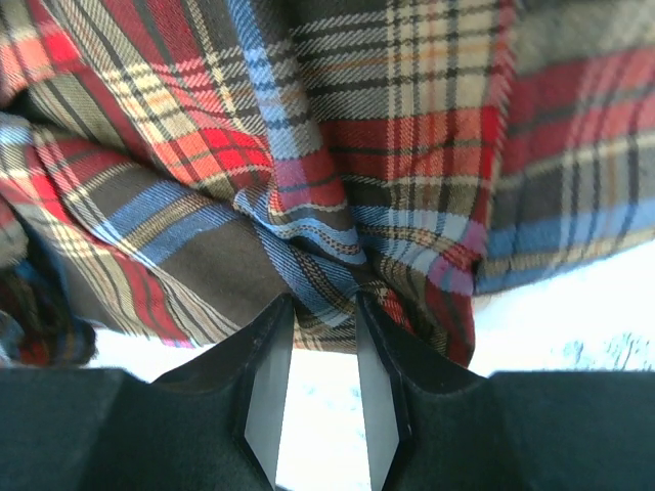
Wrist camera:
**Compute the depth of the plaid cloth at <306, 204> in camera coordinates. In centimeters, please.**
11.5 centimeters

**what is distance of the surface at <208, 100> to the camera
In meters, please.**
0.113 meters

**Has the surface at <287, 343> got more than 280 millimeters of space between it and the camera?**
No

